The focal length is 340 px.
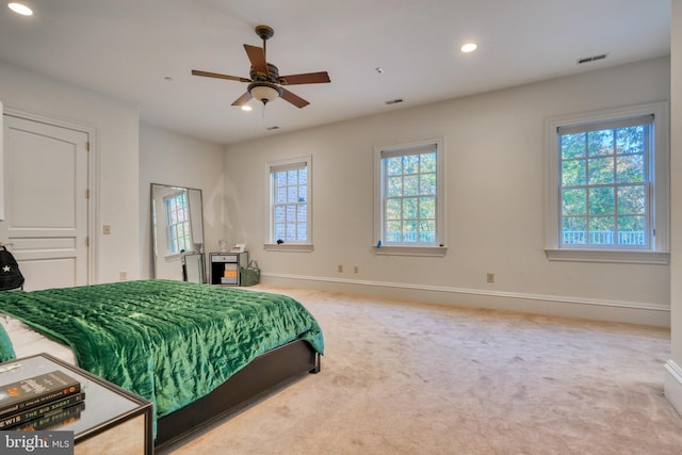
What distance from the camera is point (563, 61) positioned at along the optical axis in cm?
356

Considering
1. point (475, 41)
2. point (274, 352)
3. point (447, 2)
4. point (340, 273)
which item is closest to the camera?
point (274, 352)

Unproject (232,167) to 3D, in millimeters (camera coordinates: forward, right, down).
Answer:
(6672, -2145, -1183)

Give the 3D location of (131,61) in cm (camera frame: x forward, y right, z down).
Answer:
(351, -219, -174)

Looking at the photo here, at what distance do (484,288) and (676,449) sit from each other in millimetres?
2803

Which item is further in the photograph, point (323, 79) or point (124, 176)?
point (124, 176)

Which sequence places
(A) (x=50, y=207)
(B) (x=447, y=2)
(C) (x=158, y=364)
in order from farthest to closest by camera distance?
(A) (x=50, y=207) → (B) (x=447, y=2) → (C) (x=158, y=364)

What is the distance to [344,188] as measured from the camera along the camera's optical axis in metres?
5.39

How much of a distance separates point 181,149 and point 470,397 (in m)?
5.89

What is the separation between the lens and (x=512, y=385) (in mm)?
2168

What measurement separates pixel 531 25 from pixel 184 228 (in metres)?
5.65

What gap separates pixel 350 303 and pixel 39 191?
383cm

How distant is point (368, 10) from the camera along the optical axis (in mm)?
2758

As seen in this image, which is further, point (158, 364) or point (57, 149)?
point (57, 149)

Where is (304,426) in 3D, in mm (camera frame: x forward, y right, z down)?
(1717, -188, 1017)

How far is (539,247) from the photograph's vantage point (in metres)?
4.01

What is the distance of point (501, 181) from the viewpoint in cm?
424

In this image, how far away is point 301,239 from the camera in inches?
234

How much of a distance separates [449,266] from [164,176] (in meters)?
4.81

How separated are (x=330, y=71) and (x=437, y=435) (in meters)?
3.53

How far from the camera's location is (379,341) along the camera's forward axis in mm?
3020

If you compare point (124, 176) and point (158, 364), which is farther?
point (124, 176)

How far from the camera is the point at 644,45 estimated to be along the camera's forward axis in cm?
325
